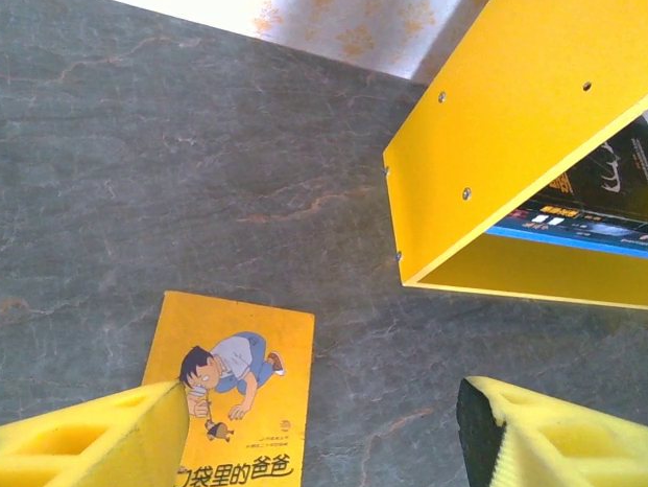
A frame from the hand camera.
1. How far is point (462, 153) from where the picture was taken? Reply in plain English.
It's roughly 40.3 cm from the lens.
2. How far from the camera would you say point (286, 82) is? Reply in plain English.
Estimated at 58.0 cm.
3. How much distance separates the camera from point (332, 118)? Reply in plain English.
Around 57.7 cm.
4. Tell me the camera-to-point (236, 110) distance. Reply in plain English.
It's about 52.5 cm away.
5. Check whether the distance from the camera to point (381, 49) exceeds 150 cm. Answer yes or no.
no
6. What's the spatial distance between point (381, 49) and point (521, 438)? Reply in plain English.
About 66.1 cm apart.
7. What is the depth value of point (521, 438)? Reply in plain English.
Somewhere near 6.4 cm.
